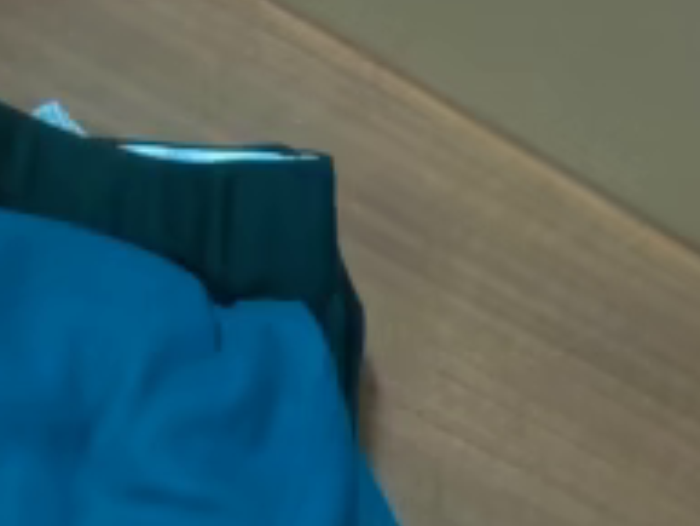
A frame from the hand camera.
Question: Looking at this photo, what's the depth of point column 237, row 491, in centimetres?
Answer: 41.7 centimetres.

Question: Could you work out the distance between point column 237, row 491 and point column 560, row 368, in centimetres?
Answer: 23.1 centimetres.

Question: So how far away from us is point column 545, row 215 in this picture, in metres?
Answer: 0.641 metres.

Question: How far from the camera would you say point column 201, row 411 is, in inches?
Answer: 16.6 inches.

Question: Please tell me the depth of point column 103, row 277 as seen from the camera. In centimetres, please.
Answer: 43.7 centimetres.

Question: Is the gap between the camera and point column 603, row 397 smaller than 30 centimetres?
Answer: No.

